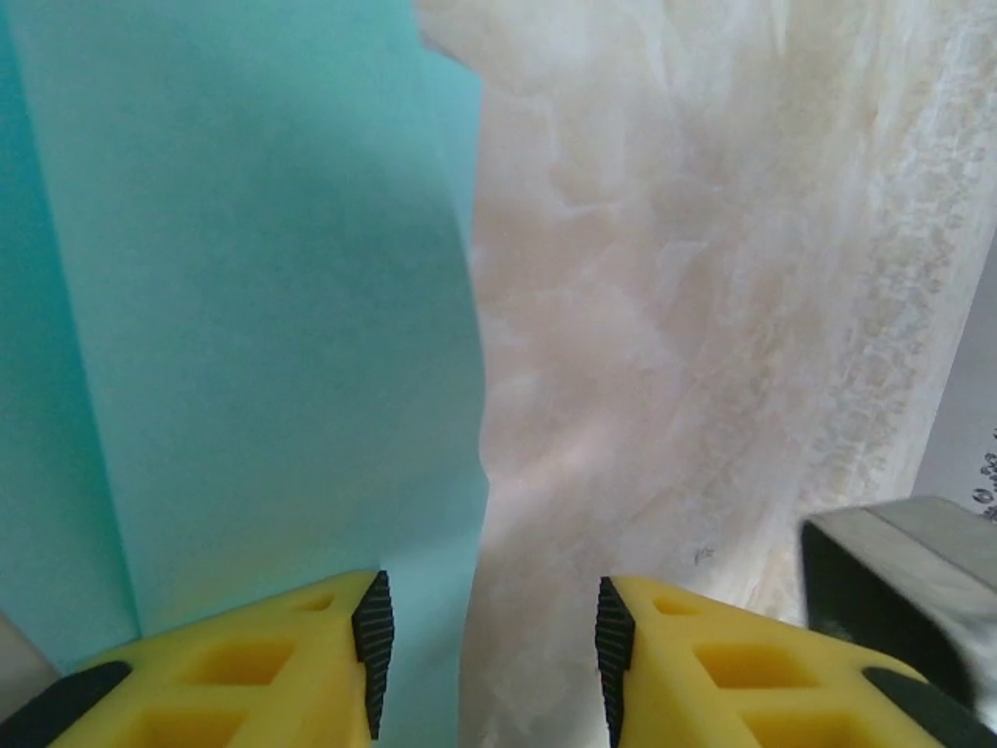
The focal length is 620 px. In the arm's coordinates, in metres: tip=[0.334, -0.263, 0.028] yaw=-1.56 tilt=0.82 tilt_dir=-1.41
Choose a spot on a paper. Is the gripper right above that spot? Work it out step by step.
Paper: pixel (246, 179)
Going straight down, the gripper lands at: (430, 562)
Gap right in the image ≈ -0.024 m
Gap up in the image ≈ 0.061 m
Image right, in the arm's axes = (cos(yaw), sin(yaw)) = (cos(-1.56), sin(-1.56)) = (0.011, -1.000)
Image up, in the arm's axes = (-sin(yaw), cos(yaw)) = (1.000, 0.011)
Move = gap right · image right + gap up · image up = -0.024 · (0.011, -1.000) + 0.061 · (1.000, 0.011) = (0.061, 0.025) m
Target = tip + move = (0.334, -0.263) + (0.061, 0.025) = (0.395, -0.238) m
Length of the move = √(0.061² + 0.025²) = 0.066 m
Lined up (within 0.02 m)? 0.066 ≥ 0.02, so no
